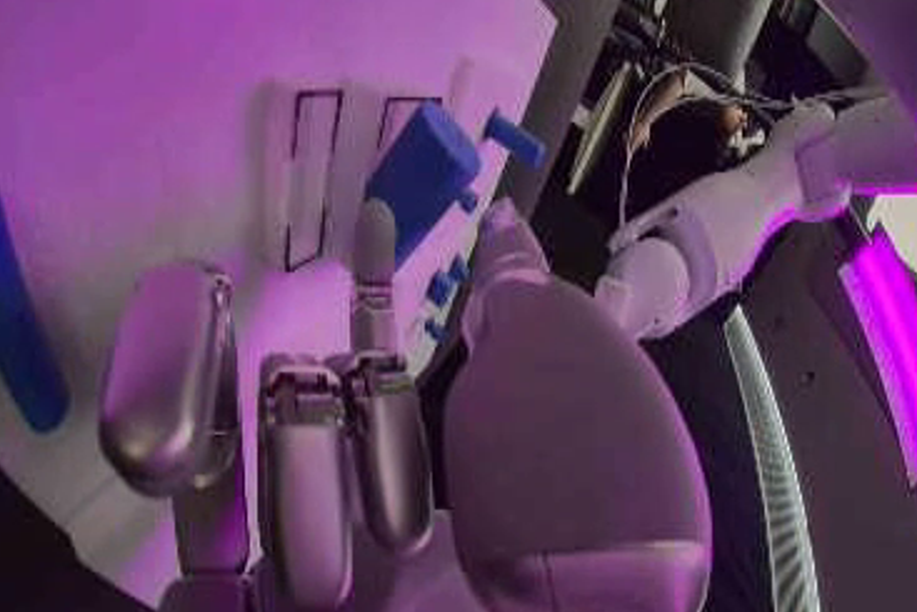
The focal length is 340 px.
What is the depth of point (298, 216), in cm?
11.4
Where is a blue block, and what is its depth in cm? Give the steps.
Position in the image: (433, 161)
Opposite edges: (385, 157), (446, 209)
Size in pixels = √((446 − 385)² + (209 − 157)²) = 80 px
True size ≈ 2.9 cm
Depth = focal length × true size ÷ size in pixels = 340 × 2.9 ÷ 80 = 12.3 cm
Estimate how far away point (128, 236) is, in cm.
7.2
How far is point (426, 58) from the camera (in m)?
0.141
